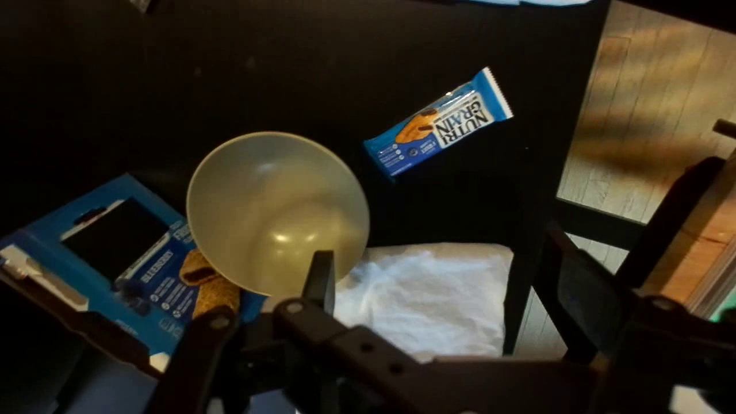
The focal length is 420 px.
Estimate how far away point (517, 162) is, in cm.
41.1
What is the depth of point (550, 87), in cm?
38.3
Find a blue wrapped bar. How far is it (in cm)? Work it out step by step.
Position in the image: (440, 123)
Edges: (371, 158), (500, 91)
Span in the image = sqrt((500 - 371)**2 + (158 - 91)**2) = 145 px
True span ~ 13.2 cm
Depth = focal length * true span / span in the image = 420 * 13.2 / 145 = 38.2 cm
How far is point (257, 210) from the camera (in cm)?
42.7
